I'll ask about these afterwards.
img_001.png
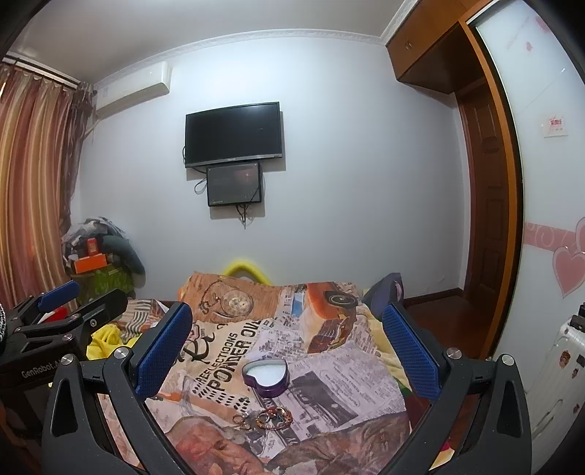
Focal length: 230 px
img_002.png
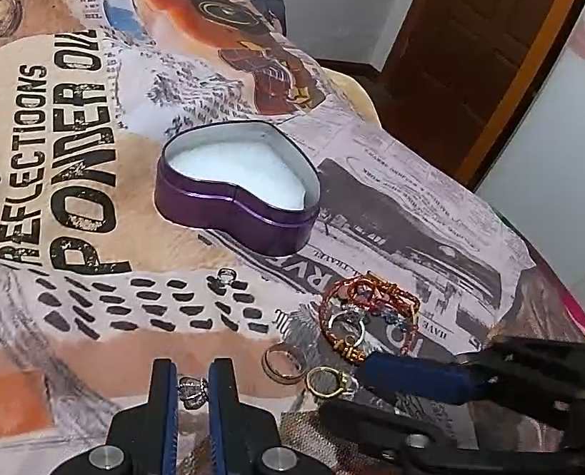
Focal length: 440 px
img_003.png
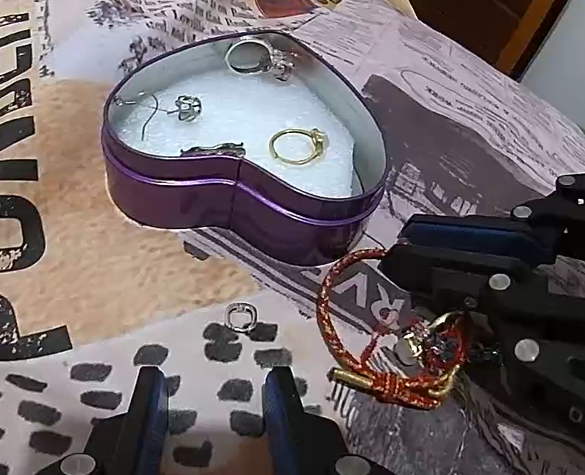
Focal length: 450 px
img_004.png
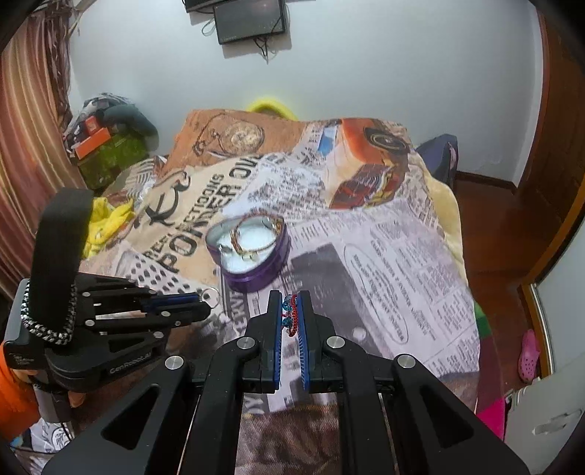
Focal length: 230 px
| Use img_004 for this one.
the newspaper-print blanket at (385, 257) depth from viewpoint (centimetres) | 26 |
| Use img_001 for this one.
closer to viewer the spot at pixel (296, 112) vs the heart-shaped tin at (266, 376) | heart-shaped tin at (266, 376) |
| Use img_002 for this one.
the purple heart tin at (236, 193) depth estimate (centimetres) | 25 |
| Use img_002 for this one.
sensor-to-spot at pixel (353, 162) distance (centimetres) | 37 |
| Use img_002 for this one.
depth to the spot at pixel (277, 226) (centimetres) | 25 |
